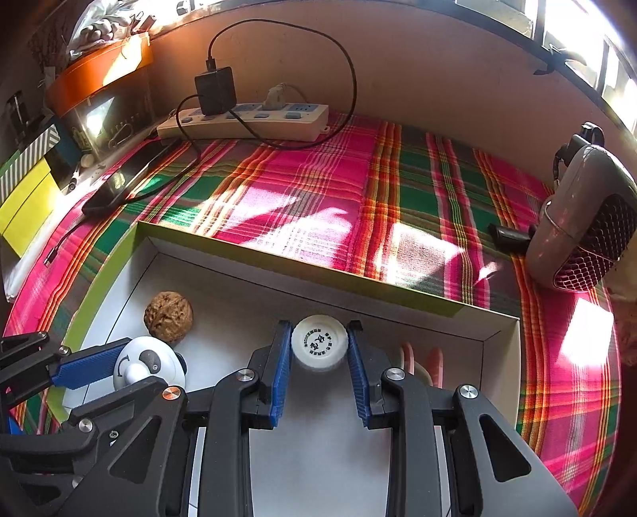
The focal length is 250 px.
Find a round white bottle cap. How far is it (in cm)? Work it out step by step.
Location: (319, 345)
Opposite edges: (319, 314), (319, 372)
Span in the image = 372 - 314 = 58 px
True span ≈ 2.7 cm
Depth = focal length × true span / span in the image = 250 × 2.7 / 58 = 11.6 cm
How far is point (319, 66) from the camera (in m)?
0.271
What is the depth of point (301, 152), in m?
0.241
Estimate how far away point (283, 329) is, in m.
0.111
